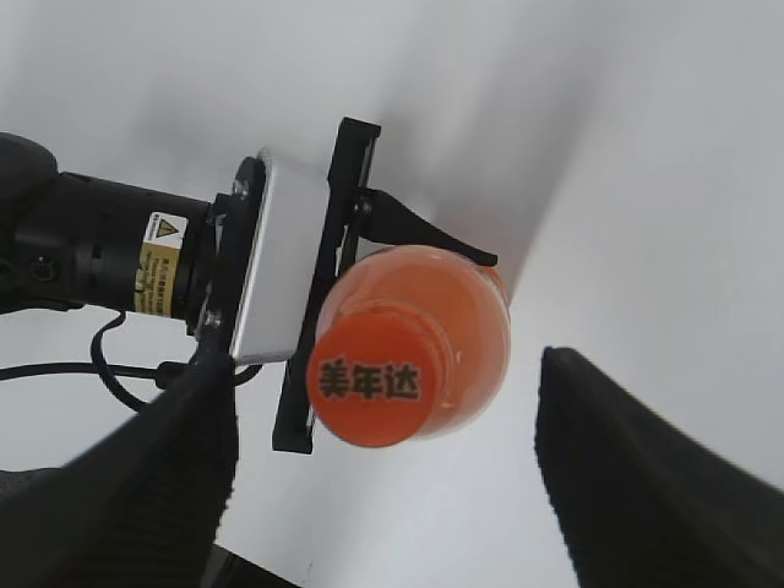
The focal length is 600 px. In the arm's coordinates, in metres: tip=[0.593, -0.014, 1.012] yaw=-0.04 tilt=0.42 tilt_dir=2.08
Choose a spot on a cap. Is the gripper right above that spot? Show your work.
Cap: pixel (370, 377)
Where the gripper would land: (394, 390)
Error right in the picture ≈ -0.005 m
Error up in the picture ≈ 0.002 m
Picture right, in the arm's axes = (cos(yaw), sin(yaw)) = (cos(-0.04), sin(-0.04)) = (0.999, -0.040)
Picture up, in the arm's axes = (-sin(yaw), cos(yaw)) = (0.040, 0.999)
Move = error right * picture right + error up * picture up = -0.005 * (0.999, -0.040) + 0.002 * (0.040, 0.999) = (-0.005, 0.002) m
Goal = tip + move = (0.593, -0.014) + (-0.005, 0.002) = (0.588, -0.012) m
Length of the move = sqrt((-0.005)^2 + 0.002^2) = 0.005 m
Lined up (within 0.02 m)? 0.005 < 0.02, so yes
